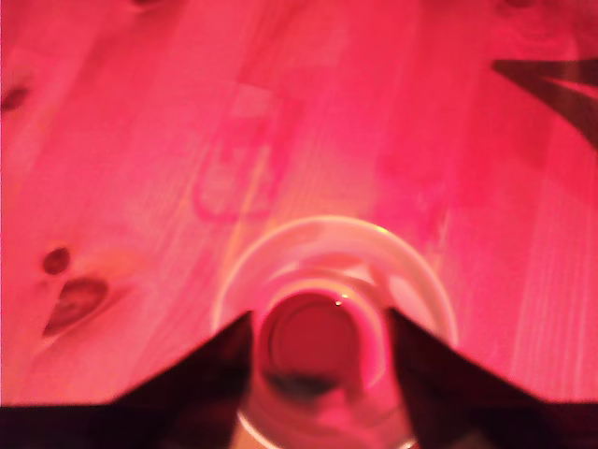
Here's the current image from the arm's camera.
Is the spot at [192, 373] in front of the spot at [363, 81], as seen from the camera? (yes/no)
Yes.
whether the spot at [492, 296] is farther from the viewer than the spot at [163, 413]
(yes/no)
Yes.
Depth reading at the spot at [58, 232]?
9.2 inches.
